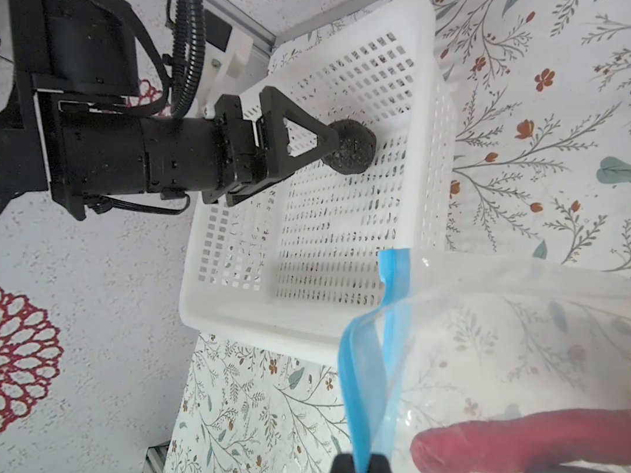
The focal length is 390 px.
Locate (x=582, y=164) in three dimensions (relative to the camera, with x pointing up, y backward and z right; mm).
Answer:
(49, -263, 194)

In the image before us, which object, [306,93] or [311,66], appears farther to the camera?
[306,93]

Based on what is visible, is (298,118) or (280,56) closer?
(298,118)

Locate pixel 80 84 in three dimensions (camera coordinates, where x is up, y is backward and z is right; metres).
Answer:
(0.088, -0.267, -0.143)

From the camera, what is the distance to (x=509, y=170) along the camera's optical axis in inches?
12.12

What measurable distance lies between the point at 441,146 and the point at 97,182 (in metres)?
0.26

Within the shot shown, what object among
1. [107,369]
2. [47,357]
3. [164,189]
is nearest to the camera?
[164,189]

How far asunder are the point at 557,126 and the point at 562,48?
62mm

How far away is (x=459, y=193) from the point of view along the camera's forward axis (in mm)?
341

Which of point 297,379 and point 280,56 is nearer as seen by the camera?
point 297,379

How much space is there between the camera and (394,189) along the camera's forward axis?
39.9 cm

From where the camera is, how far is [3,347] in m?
0.61

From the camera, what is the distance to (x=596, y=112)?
0.866ft

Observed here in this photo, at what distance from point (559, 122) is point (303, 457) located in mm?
391

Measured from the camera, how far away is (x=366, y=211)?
42.8 cm

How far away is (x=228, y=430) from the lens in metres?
0.55

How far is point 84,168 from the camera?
0.29 m

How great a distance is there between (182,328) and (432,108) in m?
0.63

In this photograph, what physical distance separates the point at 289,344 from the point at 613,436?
220 millimetres

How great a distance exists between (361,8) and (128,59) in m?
0.38

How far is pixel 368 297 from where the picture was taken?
394mm

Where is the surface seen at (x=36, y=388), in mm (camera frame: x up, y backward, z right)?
(-215, -635, -412)

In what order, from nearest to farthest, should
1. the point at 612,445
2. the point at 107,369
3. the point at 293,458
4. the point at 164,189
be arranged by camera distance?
the point at 612,445
the point at 164,189
the point at 293,458
the point at 107,369
